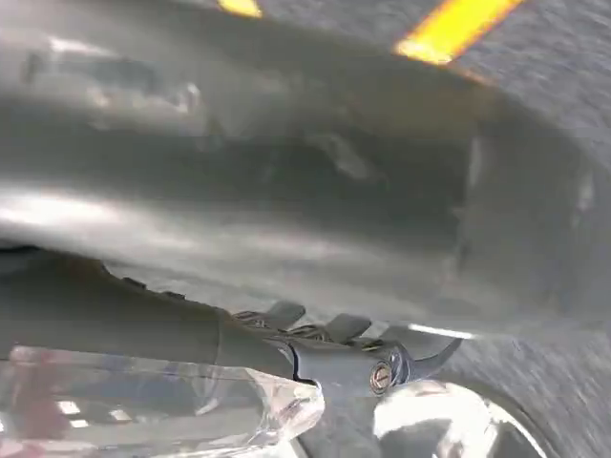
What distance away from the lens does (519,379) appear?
66.8 centimetres

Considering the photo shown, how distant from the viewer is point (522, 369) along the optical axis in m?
0.663

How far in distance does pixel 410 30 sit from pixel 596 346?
0.576m

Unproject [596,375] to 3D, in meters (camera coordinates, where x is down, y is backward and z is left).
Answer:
(0.226, -0.593, -0.446)

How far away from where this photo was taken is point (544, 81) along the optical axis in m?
0.547

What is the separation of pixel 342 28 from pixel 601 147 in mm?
471

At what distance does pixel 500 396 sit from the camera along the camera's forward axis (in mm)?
683

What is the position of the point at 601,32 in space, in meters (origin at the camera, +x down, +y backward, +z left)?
(-0.251, -0.494, -0.378)

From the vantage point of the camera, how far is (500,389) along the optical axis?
0.689 metres

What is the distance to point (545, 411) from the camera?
0.652 meters

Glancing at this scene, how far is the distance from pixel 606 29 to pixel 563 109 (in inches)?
4.11

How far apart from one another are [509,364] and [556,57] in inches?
19.12

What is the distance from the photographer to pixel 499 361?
684 millimetres

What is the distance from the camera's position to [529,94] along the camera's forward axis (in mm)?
563

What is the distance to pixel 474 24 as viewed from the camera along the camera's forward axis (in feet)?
1.963

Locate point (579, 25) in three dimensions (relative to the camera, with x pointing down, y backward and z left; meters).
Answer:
(-0.266, -0.507, -0.356)
